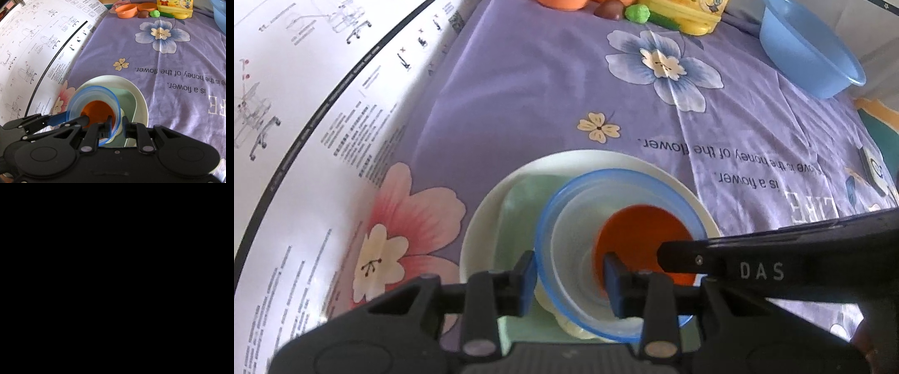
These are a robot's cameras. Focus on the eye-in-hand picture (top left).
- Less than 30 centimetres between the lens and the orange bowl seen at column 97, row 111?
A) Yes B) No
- A)
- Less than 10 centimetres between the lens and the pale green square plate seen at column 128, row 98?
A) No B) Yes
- A)
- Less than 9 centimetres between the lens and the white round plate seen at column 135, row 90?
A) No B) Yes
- A)
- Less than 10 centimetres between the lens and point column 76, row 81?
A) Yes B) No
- B)
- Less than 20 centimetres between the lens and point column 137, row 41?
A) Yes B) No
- B)
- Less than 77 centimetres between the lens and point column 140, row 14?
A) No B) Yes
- B)
